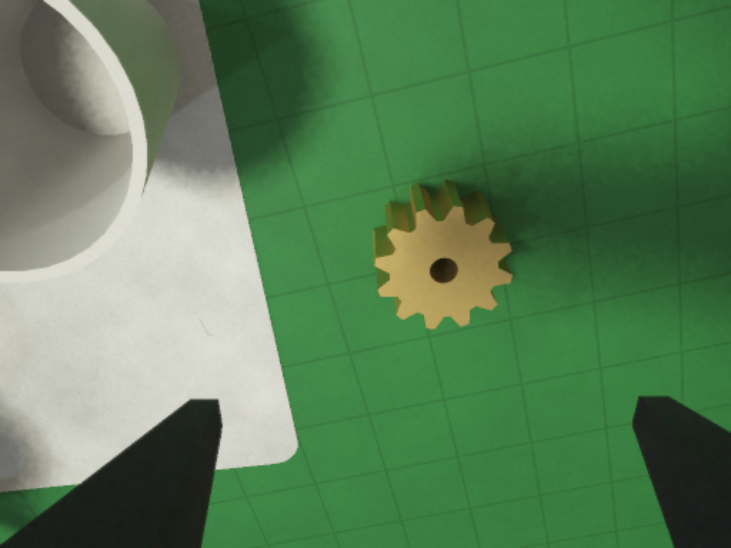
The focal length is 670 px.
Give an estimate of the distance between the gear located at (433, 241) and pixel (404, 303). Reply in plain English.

Best guess: 24 mm.

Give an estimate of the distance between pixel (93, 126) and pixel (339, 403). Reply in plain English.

Best guess: 137 mm.

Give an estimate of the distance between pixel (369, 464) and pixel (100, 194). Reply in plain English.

Best guess: 165 mm.

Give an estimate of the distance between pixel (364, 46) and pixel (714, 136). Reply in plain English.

Best guess: 118 mm.

